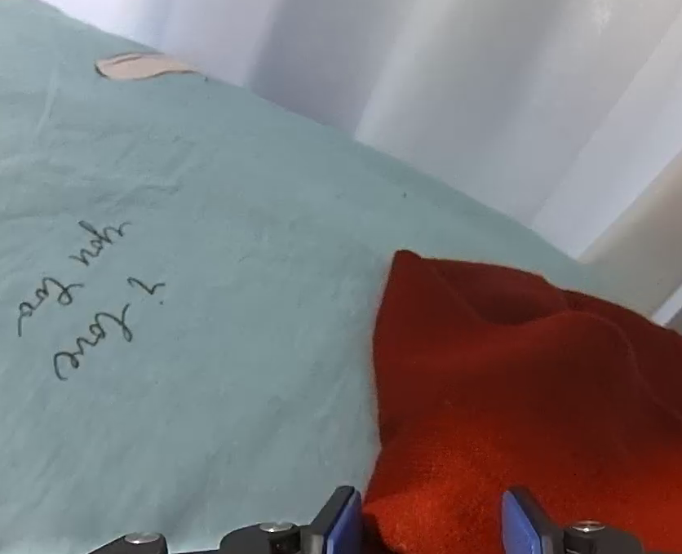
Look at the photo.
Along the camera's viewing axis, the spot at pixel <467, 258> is 31.8 centimetres out.
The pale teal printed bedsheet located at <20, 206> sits 23.5 centimetres from the camera.
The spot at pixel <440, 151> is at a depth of 36.2 centimetres.
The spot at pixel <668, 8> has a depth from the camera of 26.8 centimetres.
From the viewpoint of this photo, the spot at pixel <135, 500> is 16.3 centimetres away.
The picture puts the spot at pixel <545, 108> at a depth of 32.5 centimetres.
